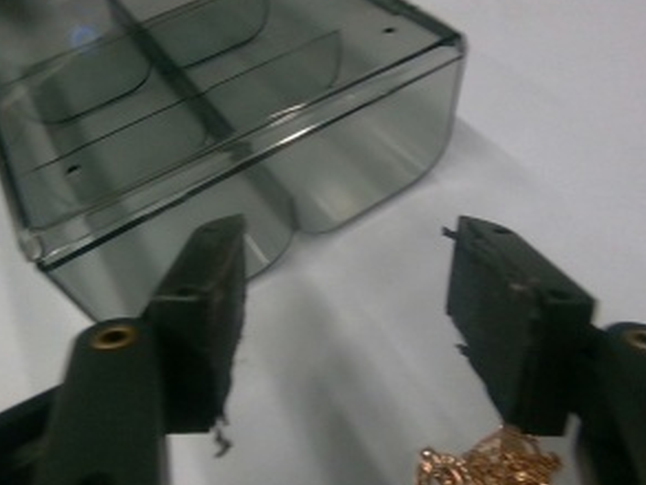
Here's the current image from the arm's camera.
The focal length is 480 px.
Q1. How far off is the box seen at (199, 111) from whoever took this picture?
[a] 120 mm
[b] 197 mm
A1. b

Q2. How far off is point (186, 333) from whoever took this picture?
[a] 70 mm
[b] 139 mm
[c] 35 mm
[d] 279 mm
A2. a

Q3. How far off is point (31, 325) from whoever took this picture?
[a] 145 mm
[b] 305 mm
[c] 69 mm
A3. a

